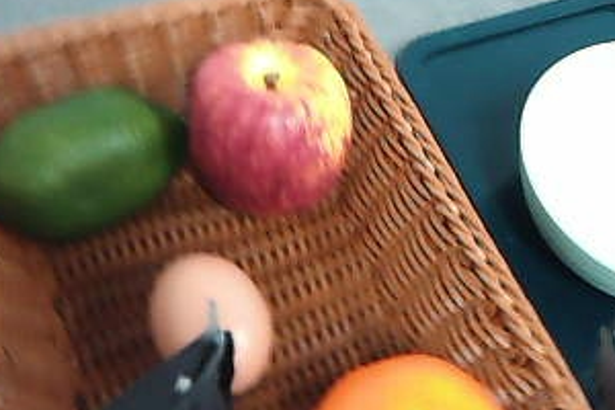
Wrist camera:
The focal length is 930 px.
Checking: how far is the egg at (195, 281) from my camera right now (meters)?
0.364 m
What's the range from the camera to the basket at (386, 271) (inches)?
16.4 in
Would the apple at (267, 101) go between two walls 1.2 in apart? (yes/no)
no
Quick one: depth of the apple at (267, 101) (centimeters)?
37.9 cm
